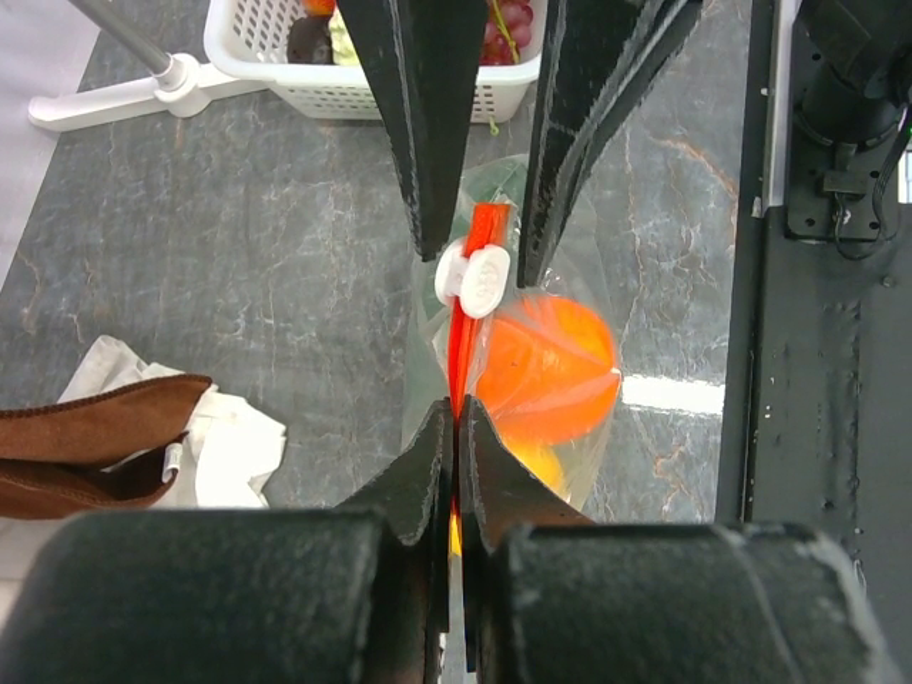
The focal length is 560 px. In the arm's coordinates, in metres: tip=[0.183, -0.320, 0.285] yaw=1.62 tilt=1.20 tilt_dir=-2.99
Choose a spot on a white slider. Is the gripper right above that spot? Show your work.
White slider: at (476, 278)
Where the gripper would land: (560, 479)
Error right in the picture ≈ 0.014 m, after correcting for the viewing angle (in raw pixels, the point is left of the landing spot)
Error up in the picture ≈ 0.020 m
Picture right, in the arm's axes = (cos(yaw), sin(yaw)) = (cos(1.62), sin(1.62)) = (-0.049, 0.999)
Picture up, in the arm's axes = (-sin(yaw), cos(yaw)) = (-0.999, -0.049)
Move = error right × picture right + error up × picture up = 0.014 × (-0.049, 0.999) + 0.020 × (-0.999, -0.049) = (-0.021, 0.013) m
Goal = tip + move = (0.183, -0.320) + (-0.021, 0.013) = (0.162, -0.307) m
Distance to move = √((-0.021)² + 0.013²) = 0.025 m
Lined up (within 0.02 m)? 0.025 ≥ 0.02, so no
